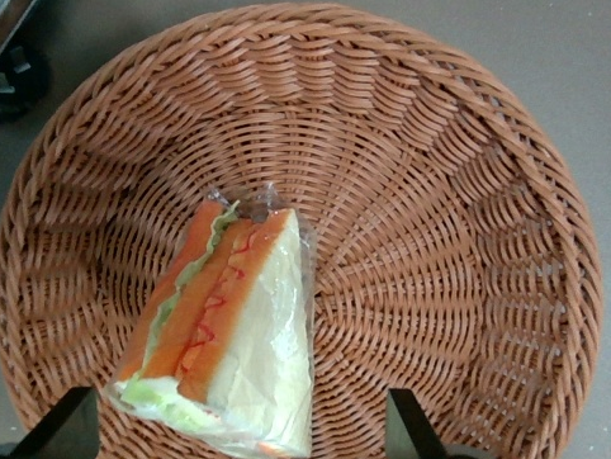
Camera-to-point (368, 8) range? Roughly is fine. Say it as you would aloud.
twenty-seven centimetres
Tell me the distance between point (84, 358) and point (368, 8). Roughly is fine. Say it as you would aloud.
twenty-five centimetres
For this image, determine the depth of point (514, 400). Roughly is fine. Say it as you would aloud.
twenty-five centimetres
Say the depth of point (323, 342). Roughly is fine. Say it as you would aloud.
twenty-seven centimetres
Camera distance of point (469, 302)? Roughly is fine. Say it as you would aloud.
twenty-seven centimetres
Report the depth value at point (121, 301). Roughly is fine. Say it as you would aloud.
twenty-eight centimetres
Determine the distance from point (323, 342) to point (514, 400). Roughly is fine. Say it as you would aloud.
ten centimetres
